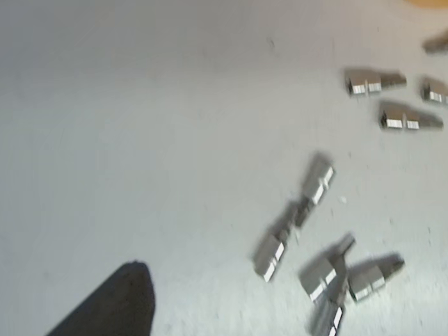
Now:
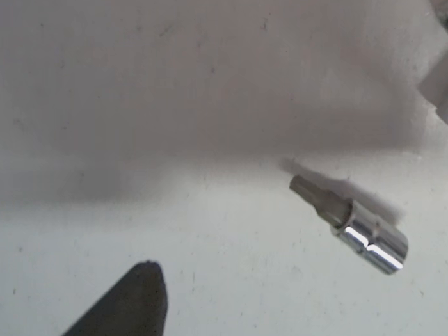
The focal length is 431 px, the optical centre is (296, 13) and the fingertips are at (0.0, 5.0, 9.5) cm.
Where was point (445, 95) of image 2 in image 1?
[314, 330]
